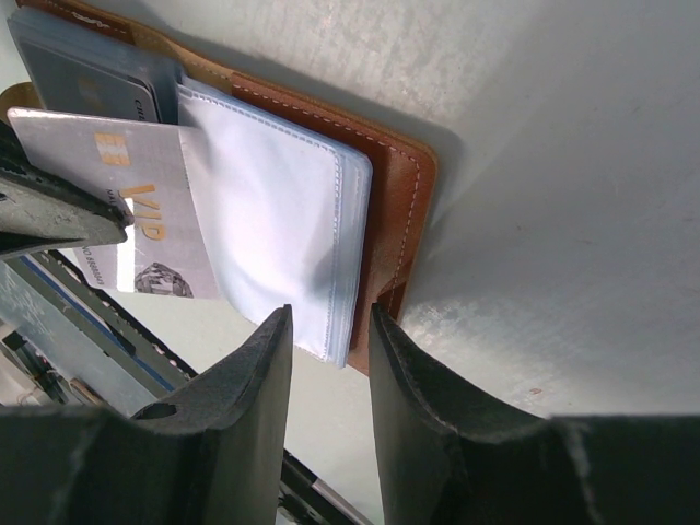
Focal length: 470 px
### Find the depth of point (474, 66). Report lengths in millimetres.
Roughly 90 mm.

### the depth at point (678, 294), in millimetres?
Somewhere near 96 mm.

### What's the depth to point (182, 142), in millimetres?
Maybe 136 mm.

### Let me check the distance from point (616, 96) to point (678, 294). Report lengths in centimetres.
My estimate is 4.4 cm.

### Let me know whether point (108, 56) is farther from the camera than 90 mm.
yes

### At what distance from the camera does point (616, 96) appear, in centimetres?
Close to 8.0 cm.

